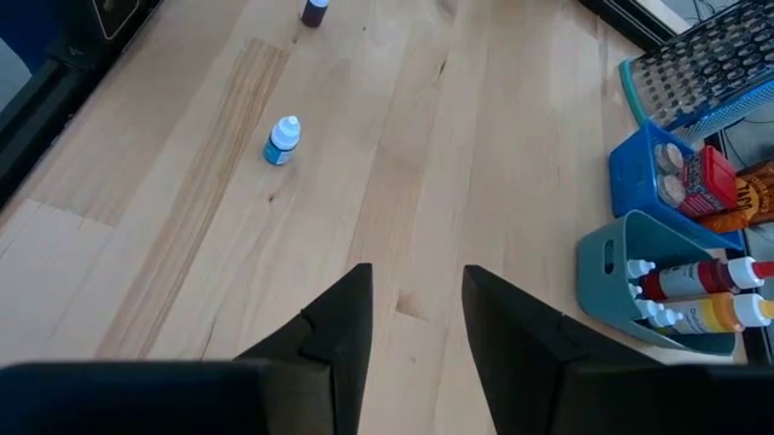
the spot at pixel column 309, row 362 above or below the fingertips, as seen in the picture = Below.
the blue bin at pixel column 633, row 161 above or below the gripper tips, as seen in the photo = Above.
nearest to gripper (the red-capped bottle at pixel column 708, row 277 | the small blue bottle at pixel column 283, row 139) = The small blue bottle.
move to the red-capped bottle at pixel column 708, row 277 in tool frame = Right: 29.6 cm, down: 13.0 cm, forward: 23.1 cm.
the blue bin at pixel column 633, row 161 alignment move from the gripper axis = Right: 26.9 cm, down: 4.3 cm.
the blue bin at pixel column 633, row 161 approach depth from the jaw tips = 34.0 cm.
